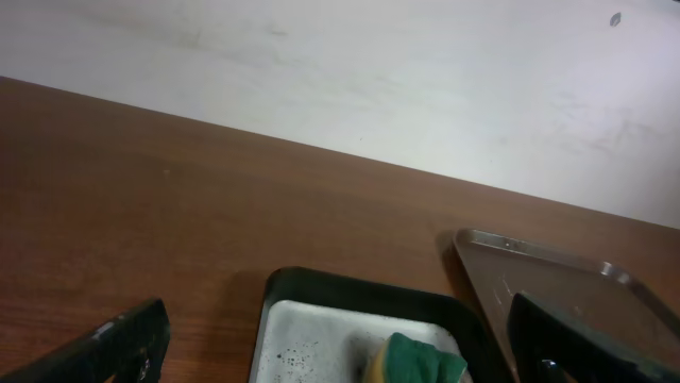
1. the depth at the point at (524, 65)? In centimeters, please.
59.5
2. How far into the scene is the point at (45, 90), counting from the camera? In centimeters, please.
52.6
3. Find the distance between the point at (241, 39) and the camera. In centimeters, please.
53.5
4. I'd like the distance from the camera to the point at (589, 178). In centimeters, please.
72.2
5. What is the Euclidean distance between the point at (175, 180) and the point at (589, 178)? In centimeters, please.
78.6
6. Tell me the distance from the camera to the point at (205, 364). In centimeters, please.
24.6
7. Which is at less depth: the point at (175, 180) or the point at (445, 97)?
point at (175, 180)
